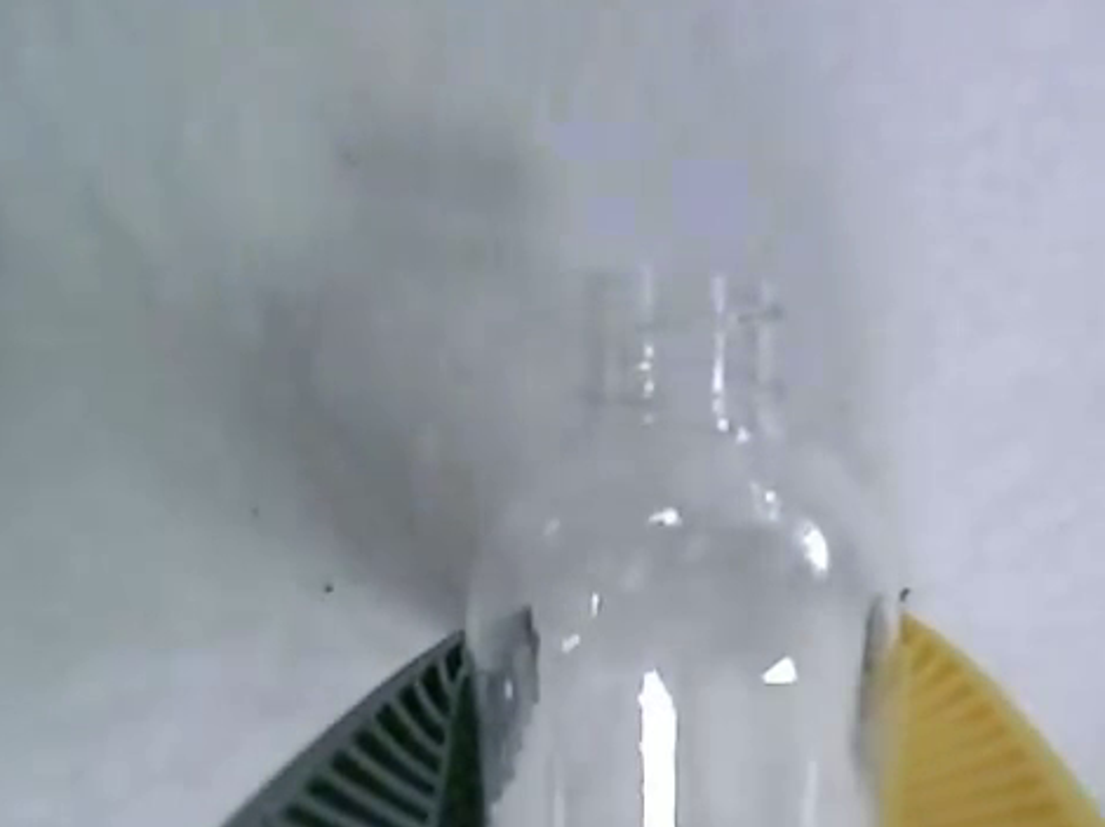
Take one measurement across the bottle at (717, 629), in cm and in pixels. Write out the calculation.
Real span ≈ 5.7 cm
Edge pixels: (469, 629), (892, 629)
Span in pixels = 892 − 469 = 423 px
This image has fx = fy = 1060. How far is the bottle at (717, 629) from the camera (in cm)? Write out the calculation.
Depth = focal length × real span ÷ span in pixels = 1060 × 5.7 ÷ 423 = 14.3 cm
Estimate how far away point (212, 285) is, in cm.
11.4
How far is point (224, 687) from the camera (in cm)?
12.3
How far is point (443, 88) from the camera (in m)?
0.12
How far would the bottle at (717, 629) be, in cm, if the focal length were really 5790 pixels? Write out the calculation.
Depth = focal length × real span ÷ span in pixels = 5790 × 5.7 ÷ 423 = 78.0 cm
